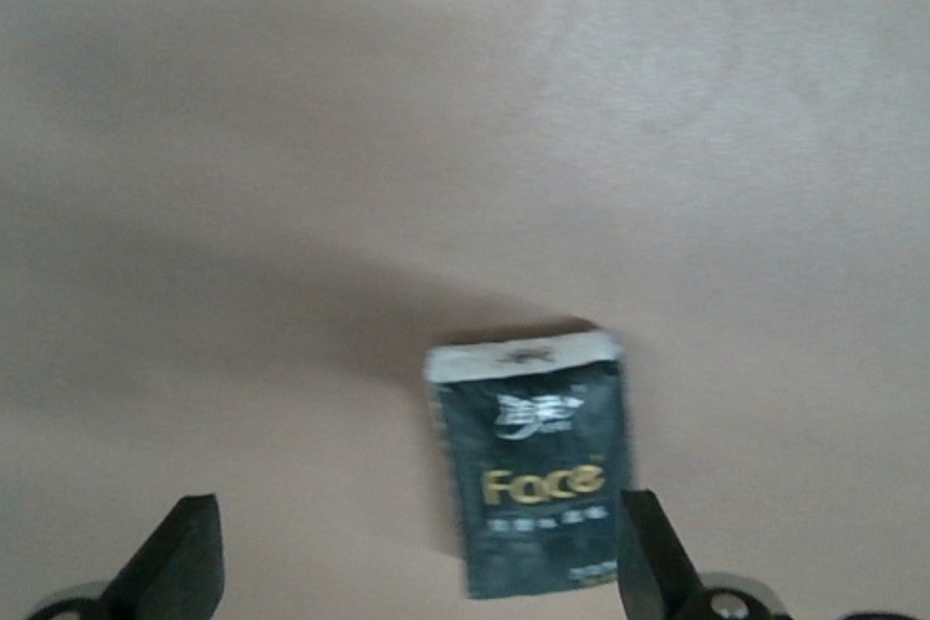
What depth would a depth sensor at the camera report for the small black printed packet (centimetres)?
19.6cm
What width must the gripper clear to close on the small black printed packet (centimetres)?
4.9cm
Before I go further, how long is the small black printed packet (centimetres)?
7.1cm
